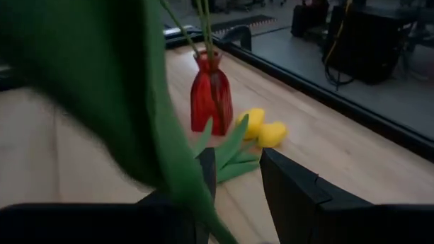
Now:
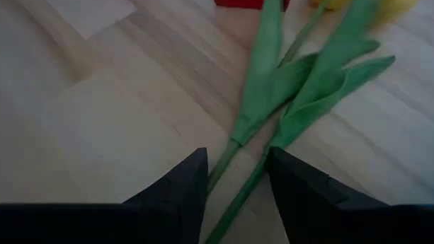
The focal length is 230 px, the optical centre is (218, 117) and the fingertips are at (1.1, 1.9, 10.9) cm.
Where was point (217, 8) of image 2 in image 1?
[192, 132]
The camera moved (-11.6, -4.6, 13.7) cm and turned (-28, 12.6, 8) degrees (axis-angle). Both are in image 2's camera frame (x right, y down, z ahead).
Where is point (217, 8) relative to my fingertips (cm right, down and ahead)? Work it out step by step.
Same point in image 1: (192, 132)
Lens distortion: small
Without the rotation = (192, 132) rotated by (28, -12.6, -8) degrees = (127, 19)
Disparity in x = 127 - 217 = -90 px
Pixels from centre = 127 - 218 = -91 px
Depth = (focal length × move right - pixels from centre × move ahead) / disparity = (230 × (-11.6) - (-91) × 13.7) / (-90) = (-2668 - (-1246.7)) / (-90) = -1421.3 / (-90) = 15.8 cm
Right of the camera = (x - centre x) × depth / focal length = (217 - 218) × 15.8 / 230 = -0.1 cm
Down from the camera = (y - centre y) × depth / focal length = (8 - 117) × 15.8 / 230 = -7.5 cm
Offset = (right, down, depth) - fingertips = (-0.1, -7.5, 15.8) - (1.1, 1.9, 10.9) = (-1.2, -9.4, 4.9) cm
Between the fingers? no
